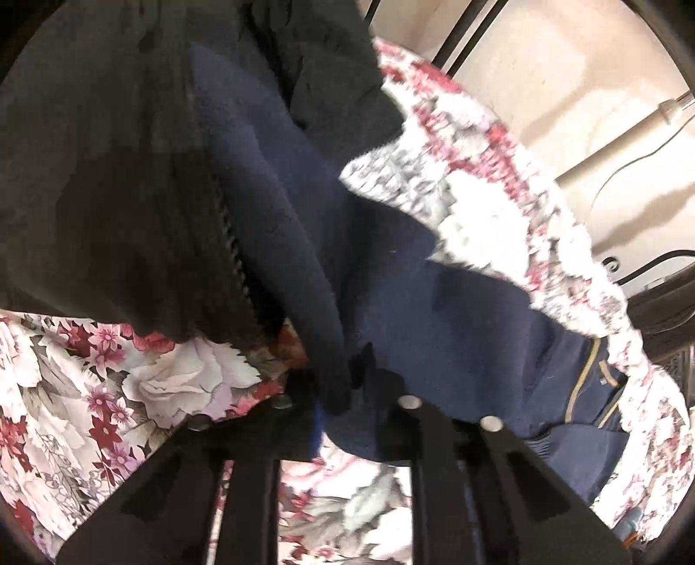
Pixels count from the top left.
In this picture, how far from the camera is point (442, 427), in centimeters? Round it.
about 6 cm

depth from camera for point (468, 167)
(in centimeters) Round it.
about 17 cm

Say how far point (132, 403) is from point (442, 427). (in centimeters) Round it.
about 14 cm

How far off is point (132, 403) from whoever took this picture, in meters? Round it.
about 0.10 m

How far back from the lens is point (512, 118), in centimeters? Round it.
about 43 cm

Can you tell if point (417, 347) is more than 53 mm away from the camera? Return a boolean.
true

